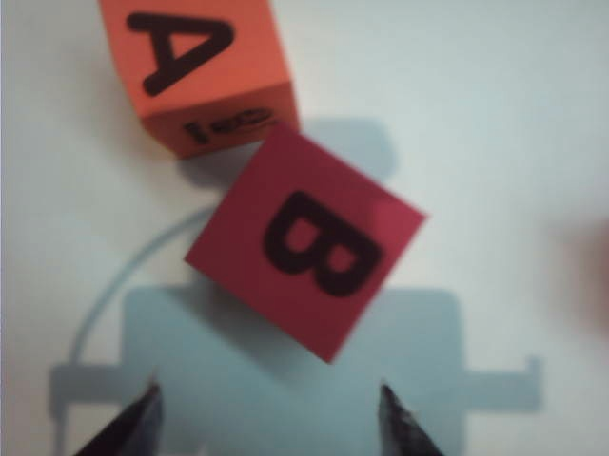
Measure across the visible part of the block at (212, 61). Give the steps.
Real size ≈ 4.7 cm
Endpoints: (123, 83), (280, 45)
Apparent size = √((280 - 123)² + (83 - 45)²) = 162 px
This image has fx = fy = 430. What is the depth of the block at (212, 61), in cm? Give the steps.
Distance = focal length × real size / apparent size = 430 × 4.7 / 162 = 12.5 cm
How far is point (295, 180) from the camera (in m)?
0.126
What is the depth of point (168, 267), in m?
0.173
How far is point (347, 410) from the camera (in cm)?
16.5
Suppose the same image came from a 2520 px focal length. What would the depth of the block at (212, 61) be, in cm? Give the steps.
Distance = focal length × real size / apparent size = 2520 × 4.7 / 162 = 73.1 cm
